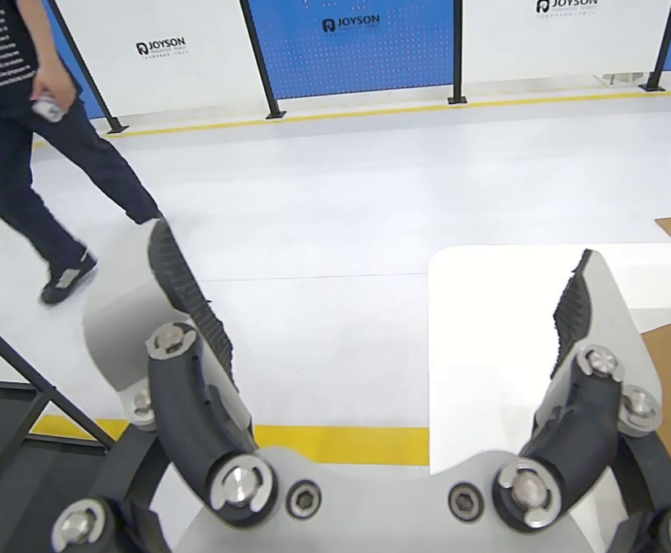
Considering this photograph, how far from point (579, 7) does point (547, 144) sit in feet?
3.403

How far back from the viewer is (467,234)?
1.549 m

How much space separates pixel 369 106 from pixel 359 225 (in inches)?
56.44

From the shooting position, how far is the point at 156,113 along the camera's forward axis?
3058 millimetres

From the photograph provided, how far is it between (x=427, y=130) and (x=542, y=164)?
76.2 cm

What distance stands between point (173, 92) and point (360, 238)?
2134mm

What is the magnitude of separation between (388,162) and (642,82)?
81.81 inches

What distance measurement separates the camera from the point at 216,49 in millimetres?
2568

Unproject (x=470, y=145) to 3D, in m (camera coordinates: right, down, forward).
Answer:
(0.770, -0.746, 2.071)

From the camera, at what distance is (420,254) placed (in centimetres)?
151.6

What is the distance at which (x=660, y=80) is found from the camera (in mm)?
2301

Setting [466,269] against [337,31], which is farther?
[337,31]

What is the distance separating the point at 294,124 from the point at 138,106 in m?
1.268

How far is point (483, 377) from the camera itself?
1.308 feet

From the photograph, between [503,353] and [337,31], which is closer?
[503,353]

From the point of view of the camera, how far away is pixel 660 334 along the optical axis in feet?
0.842

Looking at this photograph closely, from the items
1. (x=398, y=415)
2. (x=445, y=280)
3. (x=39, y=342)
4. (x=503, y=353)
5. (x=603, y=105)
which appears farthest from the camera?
(x=603, y=105)

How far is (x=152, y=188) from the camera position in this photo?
7.470 feet

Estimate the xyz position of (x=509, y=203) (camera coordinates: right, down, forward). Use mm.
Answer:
(781, -322, 1638)

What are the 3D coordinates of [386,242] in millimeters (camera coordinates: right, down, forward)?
(214, -142, 1608)

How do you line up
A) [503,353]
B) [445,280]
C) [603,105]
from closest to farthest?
[503,353] → [445,280] → [603,105]

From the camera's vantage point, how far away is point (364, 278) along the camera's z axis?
58.47 inches

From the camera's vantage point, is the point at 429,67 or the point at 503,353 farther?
the point at 429,67
